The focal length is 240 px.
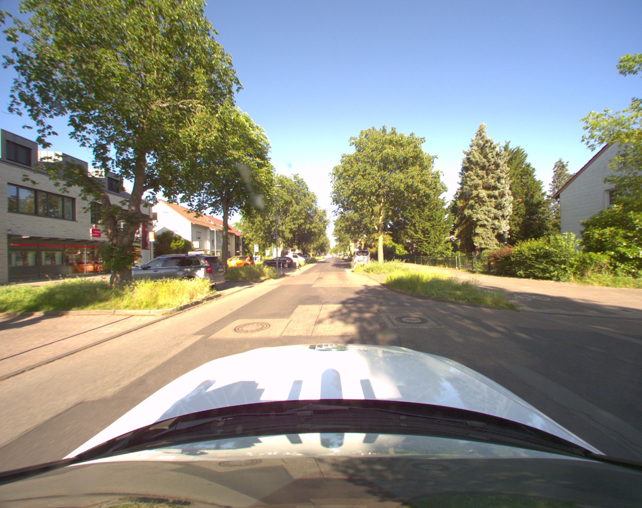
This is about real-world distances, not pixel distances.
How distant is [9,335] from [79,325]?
1.09 metres

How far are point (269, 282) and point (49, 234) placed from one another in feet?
54.6

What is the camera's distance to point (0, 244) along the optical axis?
1449 centimetres

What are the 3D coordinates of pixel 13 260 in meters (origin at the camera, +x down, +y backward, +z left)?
(0.48, -15.25, 19.81)

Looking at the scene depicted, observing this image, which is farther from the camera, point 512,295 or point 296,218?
point 296,218

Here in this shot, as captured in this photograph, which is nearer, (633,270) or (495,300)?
(495,300)

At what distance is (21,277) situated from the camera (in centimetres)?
1558

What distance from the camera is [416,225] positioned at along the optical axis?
25.3 m

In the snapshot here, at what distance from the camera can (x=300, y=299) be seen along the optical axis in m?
8.46

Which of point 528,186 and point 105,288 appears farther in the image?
point 528,186

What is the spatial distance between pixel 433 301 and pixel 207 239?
40.6 metres

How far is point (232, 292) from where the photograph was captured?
36.1ft

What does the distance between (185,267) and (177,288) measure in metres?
3.14

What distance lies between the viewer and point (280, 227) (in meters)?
36.4

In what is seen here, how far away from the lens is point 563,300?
281 inches

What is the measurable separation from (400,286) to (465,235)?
25111mm

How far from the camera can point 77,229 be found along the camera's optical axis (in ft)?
62.9

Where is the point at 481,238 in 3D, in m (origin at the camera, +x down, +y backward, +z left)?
(-1.61, -26.93, -17.48)

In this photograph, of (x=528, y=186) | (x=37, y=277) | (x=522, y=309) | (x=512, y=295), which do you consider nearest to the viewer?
(x=522, y=309)

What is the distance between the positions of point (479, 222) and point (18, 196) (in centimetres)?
3837

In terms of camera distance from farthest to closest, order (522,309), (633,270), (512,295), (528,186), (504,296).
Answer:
(528,186), (633,270), (512,295), (504,296), (522,309)

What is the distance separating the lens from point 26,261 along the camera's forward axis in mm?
15891

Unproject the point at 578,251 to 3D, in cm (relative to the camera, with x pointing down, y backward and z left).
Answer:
(-4, -946, -997)
